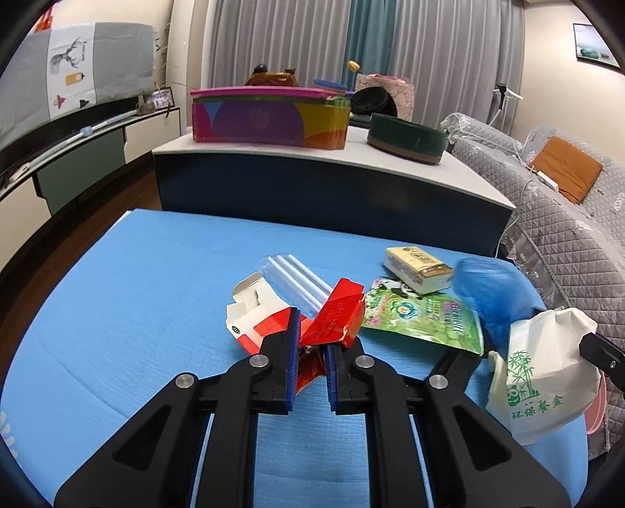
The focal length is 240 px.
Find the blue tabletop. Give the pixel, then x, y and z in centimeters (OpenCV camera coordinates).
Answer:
(137, 293), at (-18.9, 4.2, 20.7)

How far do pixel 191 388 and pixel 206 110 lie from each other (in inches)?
14.13

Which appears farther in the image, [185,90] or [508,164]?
[185,90]

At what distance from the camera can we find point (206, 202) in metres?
0.34

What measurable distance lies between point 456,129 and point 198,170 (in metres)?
1.67

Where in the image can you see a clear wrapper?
(297, 279)

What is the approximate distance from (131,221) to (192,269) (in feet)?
0.58

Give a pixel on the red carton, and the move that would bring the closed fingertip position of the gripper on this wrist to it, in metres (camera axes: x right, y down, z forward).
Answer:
[336,319], offset (0.011, -0.007, -0.029)

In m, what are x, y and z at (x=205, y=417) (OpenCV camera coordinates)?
(-0.036, 0.055, 0.062)

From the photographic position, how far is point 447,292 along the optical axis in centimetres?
26.2

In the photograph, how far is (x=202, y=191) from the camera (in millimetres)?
326

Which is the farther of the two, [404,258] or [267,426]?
[404,258]

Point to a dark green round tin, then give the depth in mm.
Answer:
(406, 137), 324 mm

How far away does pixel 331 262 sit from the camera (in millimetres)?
284

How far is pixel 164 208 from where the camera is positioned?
0.35 meters

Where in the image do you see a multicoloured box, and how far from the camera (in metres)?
[270,117], 0.285 metres

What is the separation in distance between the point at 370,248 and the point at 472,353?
19.0 cm

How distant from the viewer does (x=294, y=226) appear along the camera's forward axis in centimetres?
33.7

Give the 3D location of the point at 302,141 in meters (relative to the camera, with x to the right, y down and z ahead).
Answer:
(-0.014, -0.156, 0.304)

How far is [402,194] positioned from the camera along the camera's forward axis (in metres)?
0.30

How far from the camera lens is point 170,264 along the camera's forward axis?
0.25 m

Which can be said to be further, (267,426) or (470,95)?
(470,95)
